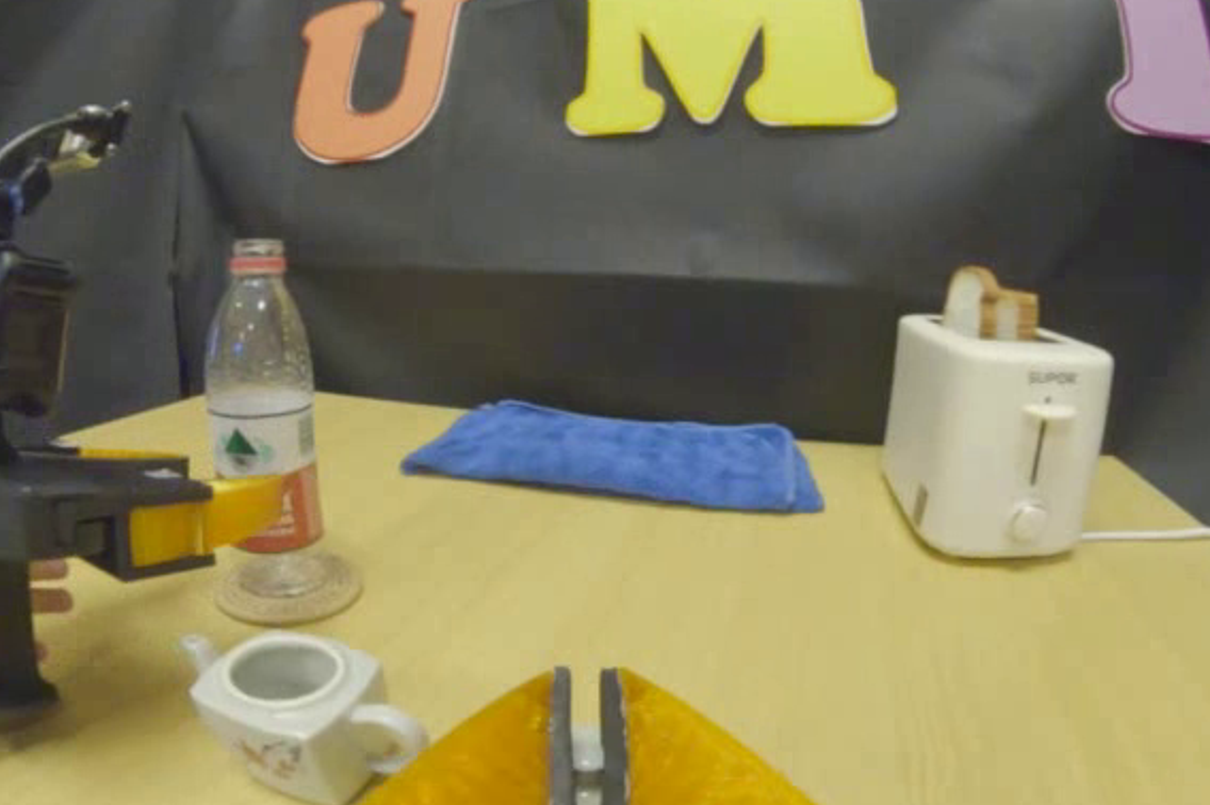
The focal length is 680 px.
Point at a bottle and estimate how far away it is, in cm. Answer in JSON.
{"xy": [290, 580], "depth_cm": 36.8}
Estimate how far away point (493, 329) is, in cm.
78.9
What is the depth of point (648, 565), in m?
0.421
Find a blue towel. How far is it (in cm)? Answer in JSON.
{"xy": [516, 441], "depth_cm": 62.4}
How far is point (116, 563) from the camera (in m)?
0.198
